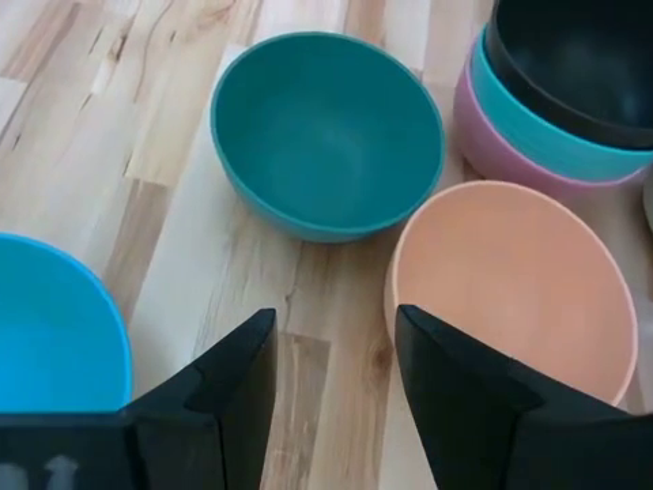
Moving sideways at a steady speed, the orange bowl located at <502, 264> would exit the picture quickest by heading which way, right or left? right
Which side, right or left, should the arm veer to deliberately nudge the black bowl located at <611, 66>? right
